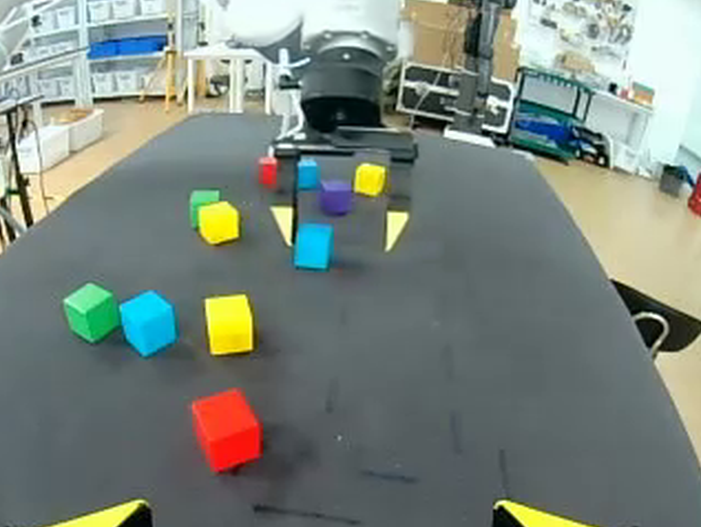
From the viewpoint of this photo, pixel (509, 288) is 44.3 cm away.
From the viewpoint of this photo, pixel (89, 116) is 307.4 cm away.
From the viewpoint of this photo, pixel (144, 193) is 54.7 cm away.
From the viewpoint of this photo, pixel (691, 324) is 84.4 cm away.
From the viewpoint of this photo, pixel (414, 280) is 43.3 cm away.
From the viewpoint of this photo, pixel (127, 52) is 398.0 cm away.
